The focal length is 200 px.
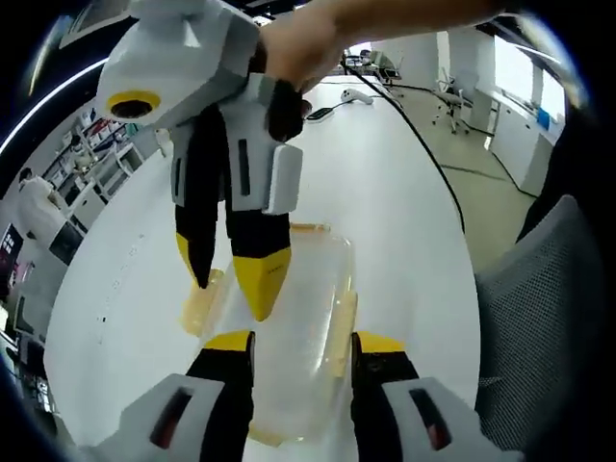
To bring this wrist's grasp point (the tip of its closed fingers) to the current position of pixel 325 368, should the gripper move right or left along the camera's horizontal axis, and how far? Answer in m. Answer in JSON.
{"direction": "right", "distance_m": 0.023}

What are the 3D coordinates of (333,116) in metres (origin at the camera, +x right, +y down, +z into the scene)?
(0.089, -0.371, 0.538)

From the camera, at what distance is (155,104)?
2.43 inches

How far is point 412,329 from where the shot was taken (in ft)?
0.565

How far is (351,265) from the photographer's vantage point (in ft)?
0.760

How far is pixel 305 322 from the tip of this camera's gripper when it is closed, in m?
0.084

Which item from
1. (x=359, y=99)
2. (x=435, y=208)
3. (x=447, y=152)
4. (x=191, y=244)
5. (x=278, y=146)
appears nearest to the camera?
(x=278, y=146)

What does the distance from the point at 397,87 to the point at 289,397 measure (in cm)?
596.1

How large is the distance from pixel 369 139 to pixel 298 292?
384mm

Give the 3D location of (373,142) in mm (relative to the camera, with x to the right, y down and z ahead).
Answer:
(156, -215, 403)

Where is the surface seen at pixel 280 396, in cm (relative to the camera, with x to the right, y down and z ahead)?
(-2.3, 15.3, 15.4)

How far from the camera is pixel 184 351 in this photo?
0.191 meters

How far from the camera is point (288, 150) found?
0.284 ft

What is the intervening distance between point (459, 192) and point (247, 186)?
1.932 meters

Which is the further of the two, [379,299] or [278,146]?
[379,299]

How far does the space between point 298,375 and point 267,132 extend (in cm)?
19.9

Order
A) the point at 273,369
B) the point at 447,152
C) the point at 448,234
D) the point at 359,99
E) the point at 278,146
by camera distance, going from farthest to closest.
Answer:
1. the point at 447,152
2. the point at 359,99
3. the point at 448,234
4. the point at 273,369
5. the point at 278,146

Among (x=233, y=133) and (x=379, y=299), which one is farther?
(x=379, y=299)

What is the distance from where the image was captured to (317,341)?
0.185 metres

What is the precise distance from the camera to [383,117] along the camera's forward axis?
1.646 feet

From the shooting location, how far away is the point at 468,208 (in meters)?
1.262

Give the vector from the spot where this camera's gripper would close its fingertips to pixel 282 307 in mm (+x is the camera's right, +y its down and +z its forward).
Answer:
(-21, 25, 90)

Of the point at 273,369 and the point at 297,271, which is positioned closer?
the point at 273,369

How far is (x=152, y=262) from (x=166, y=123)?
300mm

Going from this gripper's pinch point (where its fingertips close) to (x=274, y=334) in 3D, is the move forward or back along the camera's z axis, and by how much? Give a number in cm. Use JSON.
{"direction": "forward", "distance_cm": 7.2}

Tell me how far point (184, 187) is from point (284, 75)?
0.093m

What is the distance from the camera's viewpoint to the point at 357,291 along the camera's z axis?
21.2 cm
